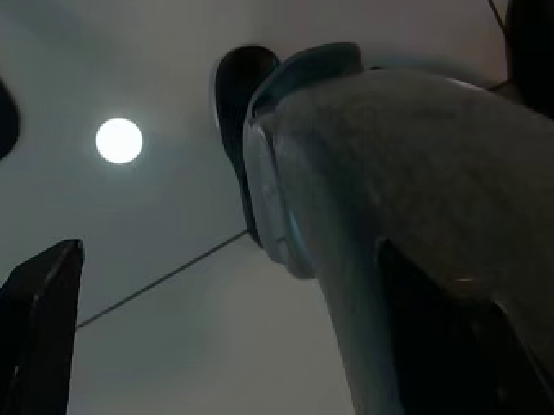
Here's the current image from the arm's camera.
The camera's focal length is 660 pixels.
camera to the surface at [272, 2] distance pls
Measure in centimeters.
It's 59.5 cm away.

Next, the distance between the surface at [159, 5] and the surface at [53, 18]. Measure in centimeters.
The distance is about 9.7 cm.

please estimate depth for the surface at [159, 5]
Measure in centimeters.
Estimated at 57.6 cm.

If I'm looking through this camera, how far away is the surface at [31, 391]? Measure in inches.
It's roughly 3.1 in from the lens.

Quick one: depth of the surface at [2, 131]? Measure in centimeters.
It's about 58.0 cm away.

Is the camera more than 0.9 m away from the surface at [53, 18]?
No.

